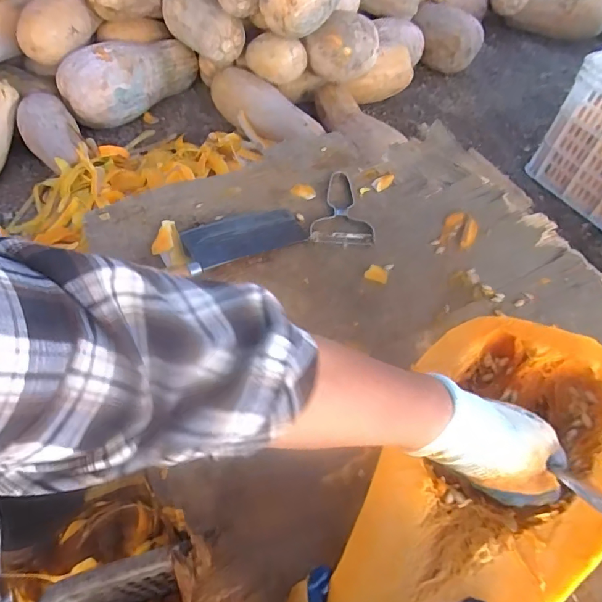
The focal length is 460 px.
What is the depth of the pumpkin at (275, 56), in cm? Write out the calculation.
Edge pixels: (244, 59), (307, 59)
Actual span ~ 16.7 cm
Span in pixels = 307 - 244 = 63 px
Distance = focal length * actual span / span in pixels = 460 * 16.7 / 63 = 121.9 cm
